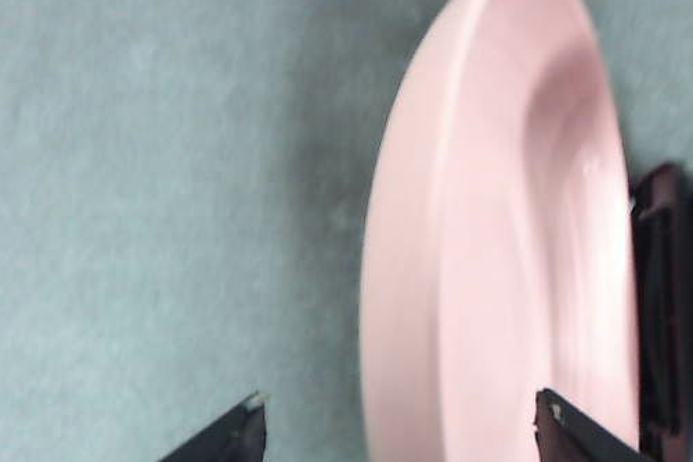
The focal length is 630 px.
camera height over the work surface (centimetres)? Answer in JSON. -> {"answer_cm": 28.3}
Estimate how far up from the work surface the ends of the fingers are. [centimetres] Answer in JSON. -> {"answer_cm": 15.8}
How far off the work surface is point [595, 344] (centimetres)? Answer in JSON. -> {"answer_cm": 2.0}
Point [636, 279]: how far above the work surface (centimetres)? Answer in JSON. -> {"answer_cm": 1.6}
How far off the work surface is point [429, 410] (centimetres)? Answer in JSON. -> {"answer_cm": 14.9}
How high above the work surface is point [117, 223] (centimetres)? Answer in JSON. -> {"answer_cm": 0.0}
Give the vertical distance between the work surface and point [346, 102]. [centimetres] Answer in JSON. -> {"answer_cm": 0.0}
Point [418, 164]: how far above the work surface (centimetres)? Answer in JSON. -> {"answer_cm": 14.3}
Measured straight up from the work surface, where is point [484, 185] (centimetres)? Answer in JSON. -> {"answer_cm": 6.0}
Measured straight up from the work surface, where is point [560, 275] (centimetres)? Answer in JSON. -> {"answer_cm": 2.1}
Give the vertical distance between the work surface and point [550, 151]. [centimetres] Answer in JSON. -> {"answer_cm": 3.2}
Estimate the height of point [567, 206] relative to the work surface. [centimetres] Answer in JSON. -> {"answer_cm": 2.4}
